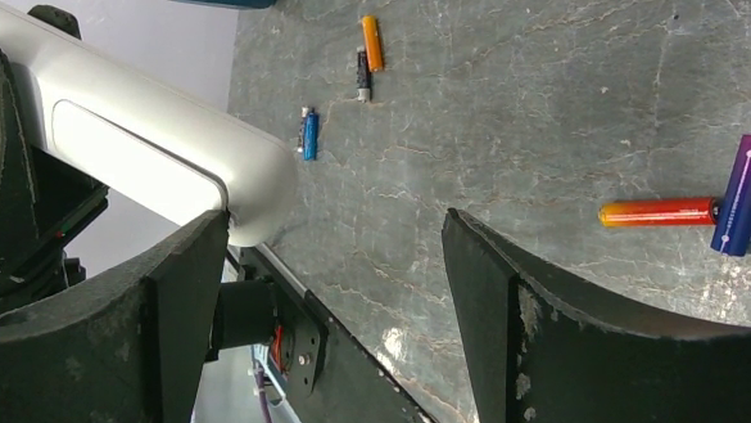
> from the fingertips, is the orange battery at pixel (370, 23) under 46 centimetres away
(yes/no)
Yes
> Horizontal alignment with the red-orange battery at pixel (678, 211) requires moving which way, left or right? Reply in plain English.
Right.
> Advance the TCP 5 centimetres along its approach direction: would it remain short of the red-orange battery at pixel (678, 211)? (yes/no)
No
